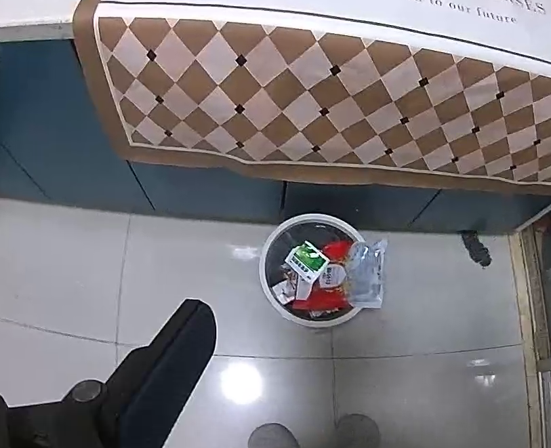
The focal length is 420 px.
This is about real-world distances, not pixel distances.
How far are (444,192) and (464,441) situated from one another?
74.0 cm

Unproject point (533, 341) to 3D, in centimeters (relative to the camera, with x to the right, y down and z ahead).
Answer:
(77.8, 39.6, 109.4)

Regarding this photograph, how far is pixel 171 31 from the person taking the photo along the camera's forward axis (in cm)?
46.7

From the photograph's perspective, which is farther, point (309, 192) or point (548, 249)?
point (548, 249)

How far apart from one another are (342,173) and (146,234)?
700 millimetres

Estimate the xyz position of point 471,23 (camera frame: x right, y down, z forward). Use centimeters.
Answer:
(25.4, -27.5, 47.4)

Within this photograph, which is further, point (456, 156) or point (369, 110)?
point (456, 156)

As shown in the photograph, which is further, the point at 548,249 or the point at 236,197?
the point at 548,249

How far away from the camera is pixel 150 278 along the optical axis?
1.15m

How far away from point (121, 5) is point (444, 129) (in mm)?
501

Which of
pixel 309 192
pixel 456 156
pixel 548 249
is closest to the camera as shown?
pixel 456 156

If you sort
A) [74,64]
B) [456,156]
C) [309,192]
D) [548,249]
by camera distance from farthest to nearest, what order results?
1. [548,249]
2. [309,192]
3. [456,156]
4. [74,64]

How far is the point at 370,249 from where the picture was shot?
0.90 m

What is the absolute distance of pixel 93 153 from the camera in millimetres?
816

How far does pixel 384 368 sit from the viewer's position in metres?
1.08

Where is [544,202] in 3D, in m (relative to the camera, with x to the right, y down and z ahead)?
(0.675, -0.046, 0.900)

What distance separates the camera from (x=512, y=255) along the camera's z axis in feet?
3.93

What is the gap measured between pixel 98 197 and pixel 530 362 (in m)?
1.36

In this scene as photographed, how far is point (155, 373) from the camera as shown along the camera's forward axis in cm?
9.5

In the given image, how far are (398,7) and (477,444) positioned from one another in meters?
1.16

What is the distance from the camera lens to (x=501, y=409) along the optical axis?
40.64 inches

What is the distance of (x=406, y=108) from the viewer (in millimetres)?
554

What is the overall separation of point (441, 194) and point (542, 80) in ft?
1.47
